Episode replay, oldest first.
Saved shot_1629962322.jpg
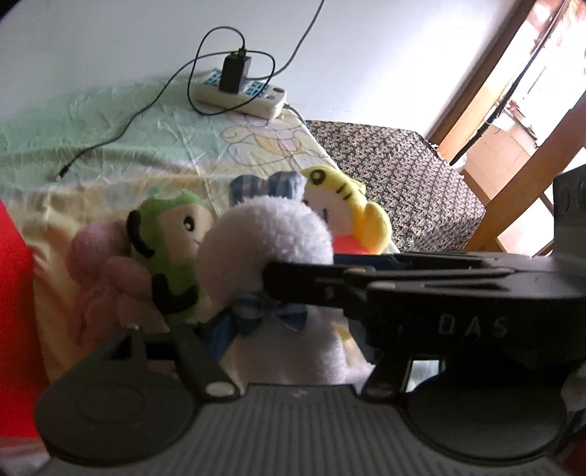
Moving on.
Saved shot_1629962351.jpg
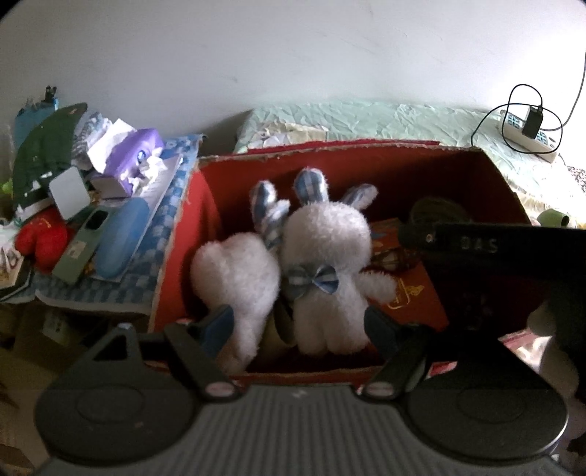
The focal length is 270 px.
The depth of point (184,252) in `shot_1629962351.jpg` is 19.8 centimeters.
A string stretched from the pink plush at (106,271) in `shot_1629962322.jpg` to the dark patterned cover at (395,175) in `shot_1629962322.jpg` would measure 74.4 centimeters.
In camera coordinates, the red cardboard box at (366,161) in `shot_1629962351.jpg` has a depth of 24.7 centimeters.
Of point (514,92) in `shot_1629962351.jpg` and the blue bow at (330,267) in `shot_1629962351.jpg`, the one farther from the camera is point (514,92) in `shot_1629962351.jpg`.
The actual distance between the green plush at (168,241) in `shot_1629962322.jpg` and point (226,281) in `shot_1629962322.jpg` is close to 9.0 centimeters.
